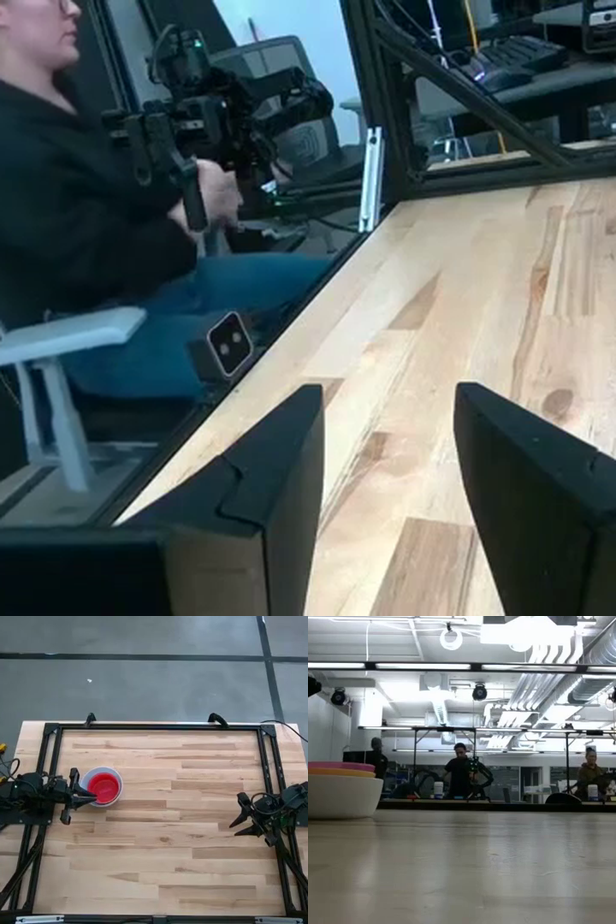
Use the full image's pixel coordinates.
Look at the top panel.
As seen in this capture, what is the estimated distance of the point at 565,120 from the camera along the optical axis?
3.265 feet

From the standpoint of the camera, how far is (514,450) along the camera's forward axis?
7.4 centimetres

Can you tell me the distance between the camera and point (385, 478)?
1.052ft

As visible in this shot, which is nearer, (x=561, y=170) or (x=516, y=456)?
(x=516, y=456)

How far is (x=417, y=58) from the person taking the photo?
69.7 cm

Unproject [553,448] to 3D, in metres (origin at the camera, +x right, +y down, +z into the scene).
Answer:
(0.034, 0.019, 0.073)

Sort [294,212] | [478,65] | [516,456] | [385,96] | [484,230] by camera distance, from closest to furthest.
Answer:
1. [516,456]
2. [484,230]
3. [385,96]
4. [294,212]
5. [478,65]

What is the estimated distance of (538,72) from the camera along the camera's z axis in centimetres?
104.3

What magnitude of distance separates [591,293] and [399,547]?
0.274 metres

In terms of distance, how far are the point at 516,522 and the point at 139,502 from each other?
34.9 cm

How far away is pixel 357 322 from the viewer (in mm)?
501

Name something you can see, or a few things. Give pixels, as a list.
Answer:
- person [62,190]

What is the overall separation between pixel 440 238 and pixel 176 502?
0.596 metres

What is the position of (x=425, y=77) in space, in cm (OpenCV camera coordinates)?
(15.4, -30.1, 71.4)

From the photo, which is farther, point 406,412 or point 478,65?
point 478,65

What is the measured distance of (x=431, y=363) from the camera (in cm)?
41.1

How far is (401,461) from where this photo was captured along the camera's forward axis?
329 millimetres

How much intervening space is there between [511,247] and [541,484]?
0.525 m
